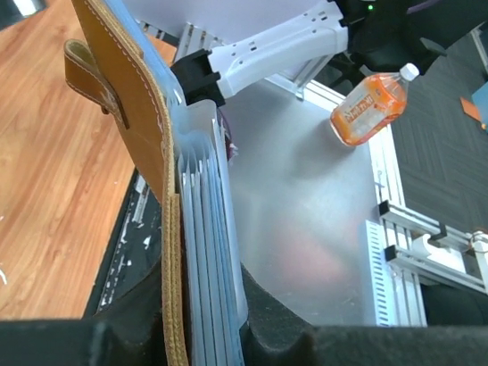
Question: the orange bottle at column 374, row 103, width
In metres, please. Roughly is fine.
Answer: 0.10m.

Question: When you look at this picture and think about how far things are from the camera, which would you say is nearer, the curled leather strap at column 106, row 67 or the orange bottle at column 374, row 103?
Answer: The curled leather strap.

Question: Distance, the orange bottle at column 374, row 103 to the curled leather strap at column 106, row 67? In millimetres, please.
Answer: 786mm.

